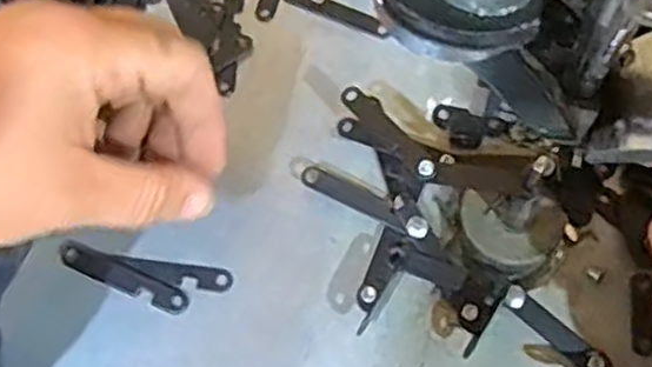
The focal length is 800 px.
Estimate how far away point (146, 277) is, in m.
0.299
